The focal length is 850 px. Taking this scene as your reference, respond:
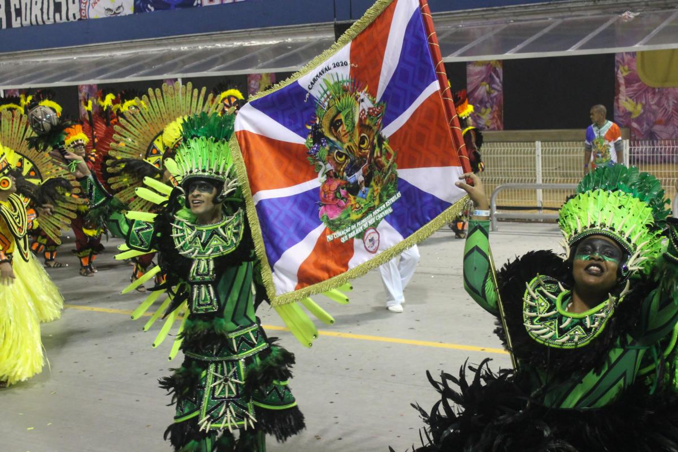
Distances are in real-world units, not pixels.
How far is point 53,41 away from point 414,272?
1422 cm

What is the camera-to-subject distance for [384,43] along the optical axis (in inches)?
150

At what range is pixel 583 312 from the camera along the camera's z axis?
10.5ft

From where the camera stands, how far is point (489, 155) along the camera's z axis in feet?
46.9

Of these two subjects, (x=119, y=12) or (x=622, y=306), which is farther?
(x=119, y=12)

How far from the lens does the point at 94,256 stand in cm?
1147

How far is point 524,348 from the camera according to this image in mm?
3316

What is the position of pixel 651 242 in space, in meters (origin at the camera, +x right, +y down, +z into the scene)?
(1.19, 0.06, 3.21)

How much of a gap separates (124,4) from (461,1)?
8.35m

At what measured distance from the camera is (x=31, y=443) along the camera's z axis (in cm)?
543

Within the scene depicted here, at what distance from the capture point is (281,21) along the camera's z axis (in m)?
17.7

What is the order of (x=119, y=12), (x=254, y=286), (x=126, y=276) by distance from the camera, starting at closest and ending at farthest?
(x=254, y=286), (x=126, y=276), (x=119, y=12)

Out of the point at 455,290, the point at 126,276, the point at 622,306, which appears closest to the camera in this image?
the point at 622,306

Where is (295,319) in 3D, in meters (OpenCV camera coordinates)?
(-0.24, 0.51, 4.59)

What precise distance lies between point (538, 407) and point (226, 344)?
174 centimetres

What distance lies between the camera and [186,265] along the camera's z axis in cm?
439

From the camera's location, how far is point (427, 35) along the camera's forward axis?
3.63 meters

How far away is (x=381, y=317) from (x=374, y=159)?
4535 mm

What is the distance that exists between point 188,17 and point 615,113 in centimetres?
994

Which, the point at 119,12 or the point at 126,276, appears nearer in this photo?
the point at 126,276

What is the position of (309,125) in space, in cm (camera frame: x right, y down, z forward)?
(-14, -48, 406)

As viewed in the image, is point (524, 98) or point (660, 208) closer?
point (660, 208)

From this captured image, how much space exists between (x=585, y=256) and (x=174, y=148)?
277 cm
